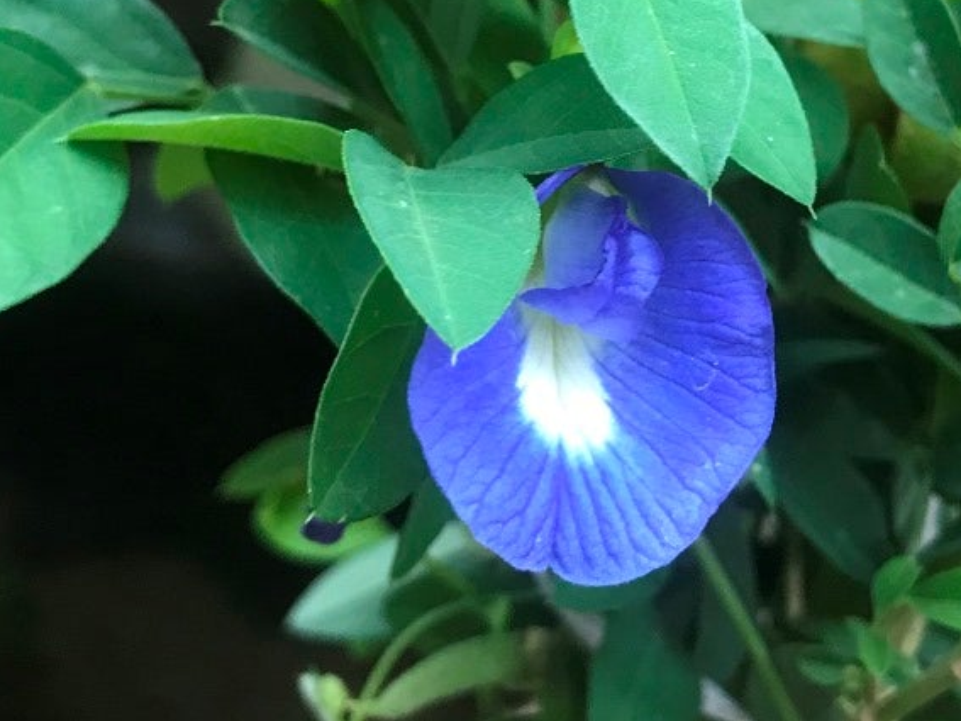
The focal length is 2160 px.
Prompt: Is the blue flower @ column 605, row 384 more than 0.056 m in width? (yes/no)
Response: no

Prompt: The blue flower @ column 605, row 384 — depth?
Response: 0.235 m

